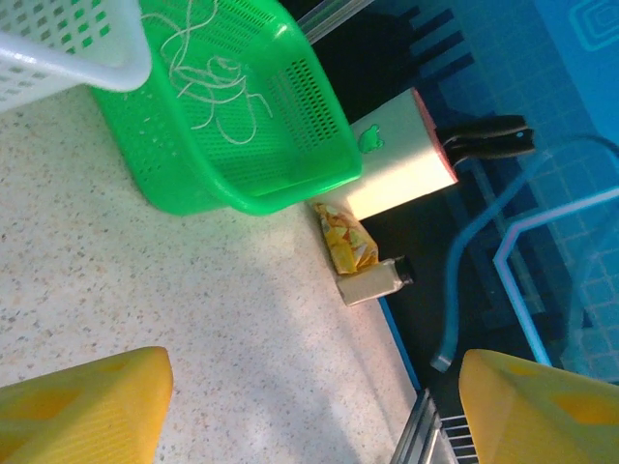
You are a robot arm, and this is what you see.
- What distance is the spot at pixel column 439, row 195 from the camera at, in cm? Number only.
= 67.2
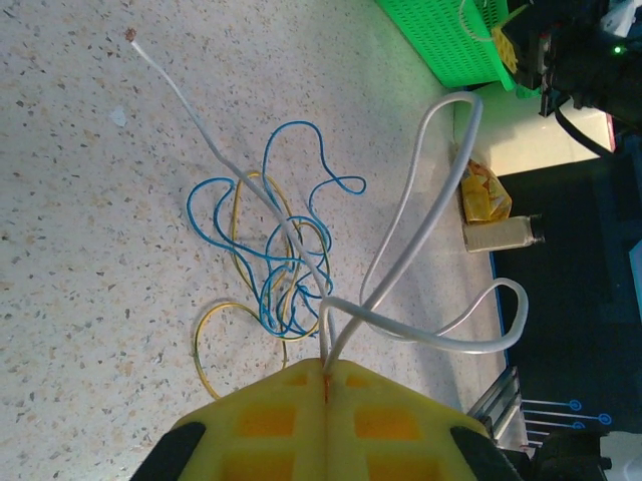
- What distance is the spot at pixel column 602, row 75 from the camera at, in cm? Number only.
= 32.6
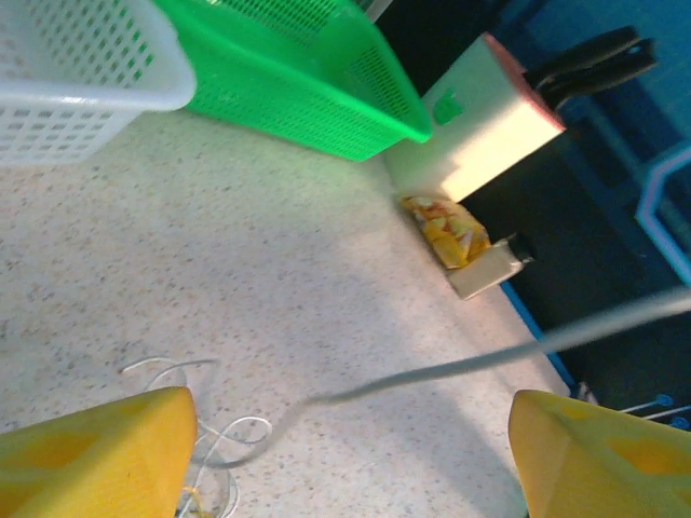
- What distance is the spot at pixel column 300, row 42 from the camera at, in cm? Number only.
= 59.8
